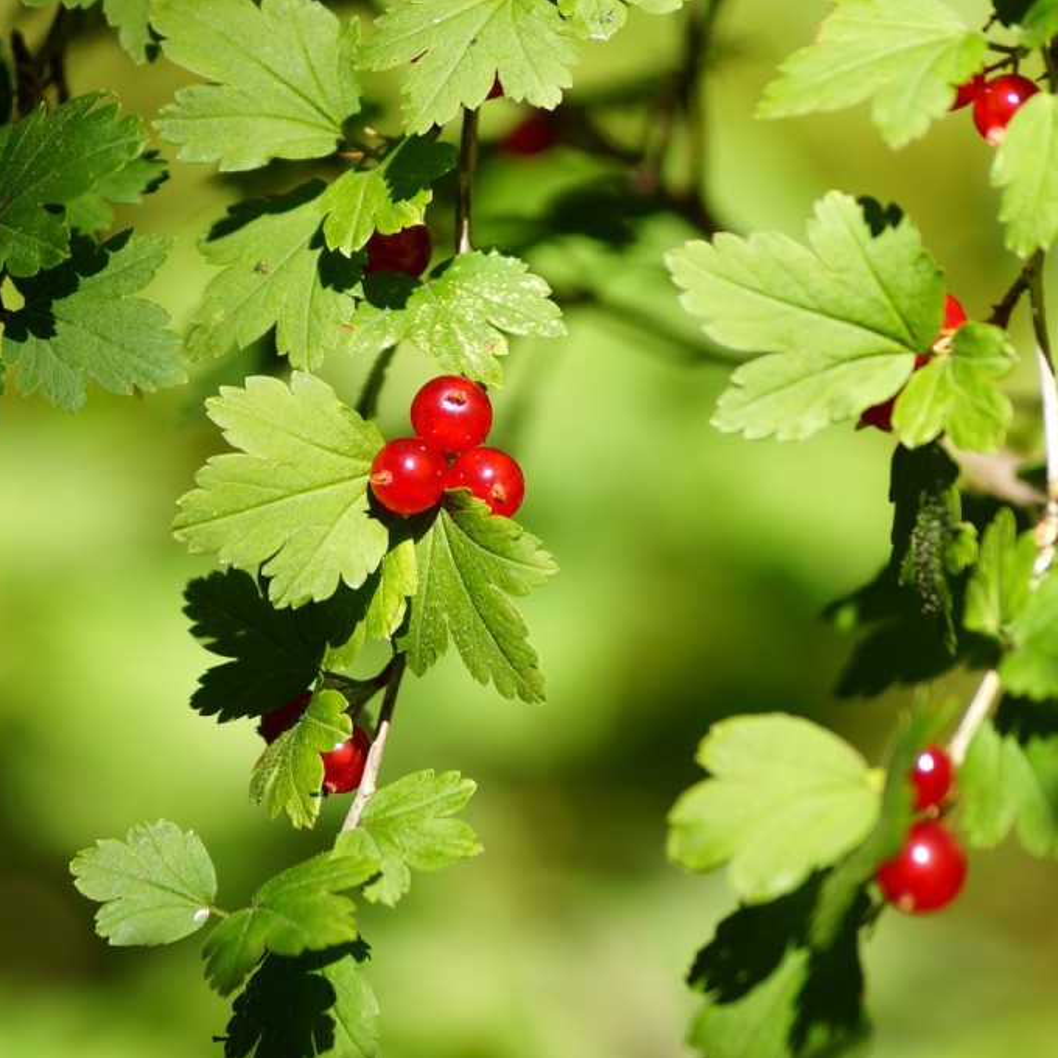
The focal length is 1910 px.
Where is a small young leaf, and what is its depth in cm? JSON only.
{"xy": [290, 490], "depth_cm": 19.0}
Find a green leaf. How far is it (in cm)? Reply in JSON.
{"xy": [812, 316], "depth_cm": 18.6}
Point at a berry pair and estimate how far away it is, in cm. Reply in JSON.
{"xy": [926, 844], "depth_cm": 17.5}
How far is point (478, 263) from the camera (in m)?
0.194
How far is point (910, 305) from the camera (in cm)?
18.3
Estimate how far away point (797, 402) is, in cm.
18.4
